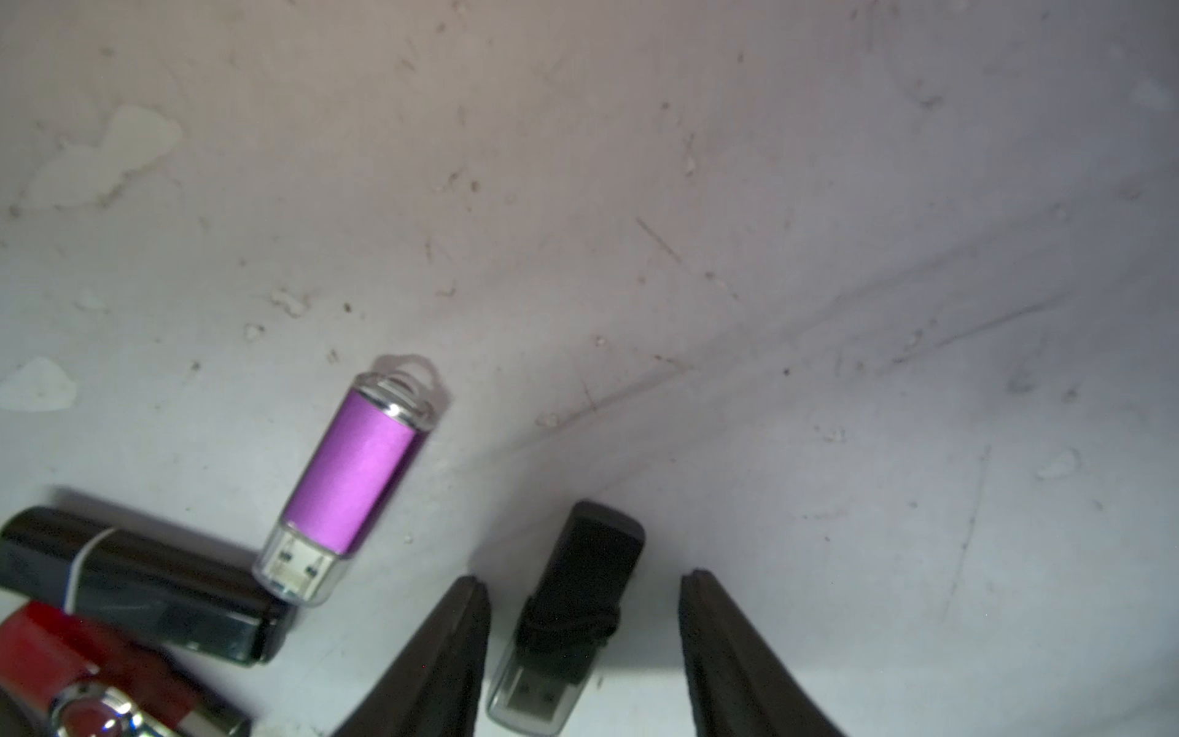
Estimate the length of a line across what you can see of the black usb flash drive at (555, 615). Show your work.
Actual size ≈ 2.1 cm
Edge pixels: (526, 601), (608, 642)
Size in pixels = √((608 − 526)² + (642 − 601)²) = 92 px
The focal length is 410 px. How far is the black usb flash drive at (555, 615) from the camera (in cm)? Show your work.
Depth = focal length × actual size / size in pixels = 410 × 2.1 / 92 = 9.4 cm
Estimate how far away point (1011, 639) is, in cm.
10.3
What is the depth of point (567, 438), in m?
0.09
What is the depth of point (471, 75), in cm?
7.8
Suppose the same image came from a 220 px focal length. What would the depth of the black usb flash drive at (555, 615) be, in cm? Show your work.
Depth = focal length × actual size / size in pixels = 220 × 2.1 / 92 = 5.0 cm
